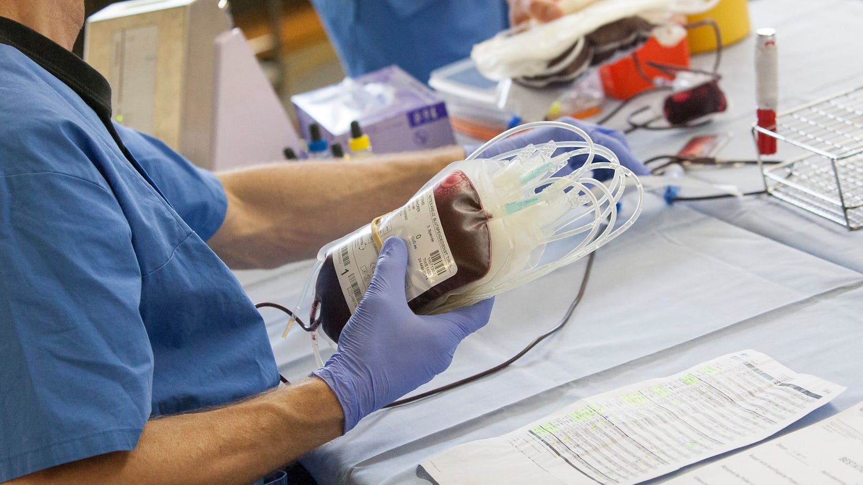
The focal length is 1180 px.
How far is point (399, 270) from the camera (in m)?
0.953
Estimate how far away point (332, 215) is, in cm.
130.7
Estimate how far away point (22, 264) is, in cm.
87.3
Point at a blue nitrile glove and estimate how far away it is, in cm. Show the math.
Position in the image: (393, 341)
Edges: (344, 430), (486, 300)
Size in the image = √((486 − 344)² + (430 − 300)²) = 193 px
Real size ≈ 15.7 cm
Distance = focal length × real size ÷ size in the image = 1180 × 15.7 ÷ 193 = 96.0 cm
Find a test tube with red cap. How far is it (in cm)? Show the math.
Position in the image: (766, 87)
Edges: (766, 28), (767, 153)
Size in the image = √((767 − 766)² + (153 − 28)²) = 125 px
Real size ≈ 13.2 cm
Distance = focal length × real size ÷ size in the image = 1180 × 13.2 ÷ 125 = 124.6 cm
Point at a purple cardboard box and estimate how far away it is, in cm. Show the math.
Position in the image: (377, 112)
Edges: (291, 100), (448, 117)
Size in the image = √((448 − 291)² + (117 − 100)²) = 158 px
Real size ≈ 20.6 cm
Distance = focal length × real size ÷ size in the image = 1180 × 20.6 ÷ 158 = 153.8 cm
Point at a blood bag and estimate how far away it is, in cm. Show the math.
Position in the image: (480, 228)
Edges: (294, 311), (628, 171)
Size in the image = √((628 − 294)² + (311 − 171)²) = 362 px
Real size ≈ 29.6 cm
Distance = focal length × real size ÷ size in the image = 1180 × 29.6 ÷ 362 = 96.5 cm
